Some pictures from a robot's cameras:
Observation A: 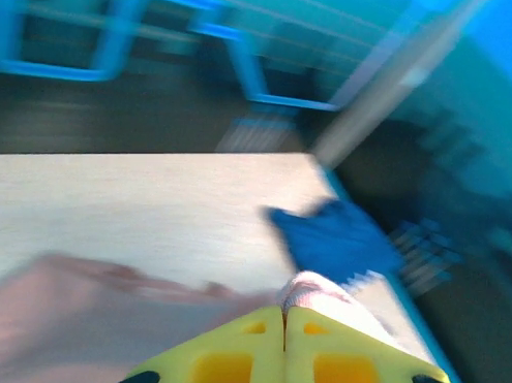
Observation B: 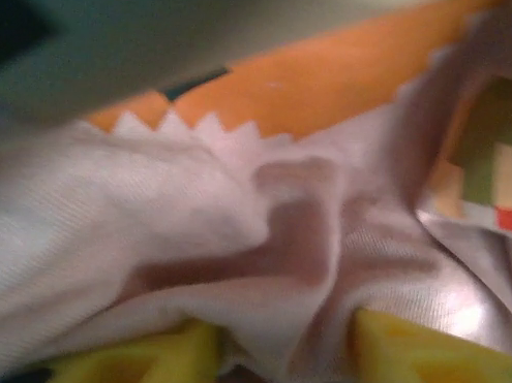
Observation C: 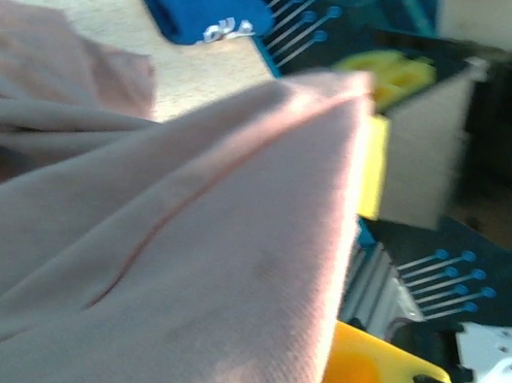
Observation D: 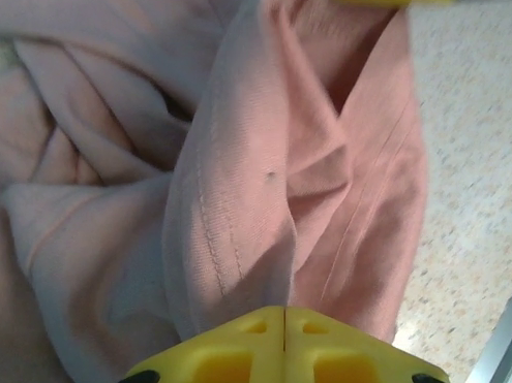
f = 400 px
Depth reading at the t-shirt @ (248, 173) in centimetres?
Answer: Roughly 10 centimeters from the viewpoint.
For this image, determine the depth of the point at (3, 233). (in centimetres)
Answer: The depth is 16 centimeters.
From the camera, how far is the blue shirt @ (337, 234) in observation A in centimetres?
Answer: Maybe 75 centimeters.
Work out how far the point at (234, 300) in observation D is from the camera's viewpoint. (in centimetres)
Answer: 10 centimeters from the camera.
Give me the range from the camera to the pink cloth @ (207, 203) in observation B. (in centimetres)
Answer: Roughly 8 centimeters.
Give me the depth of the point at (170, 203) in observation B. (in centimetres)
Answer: Somewhere near 8 centimeters.
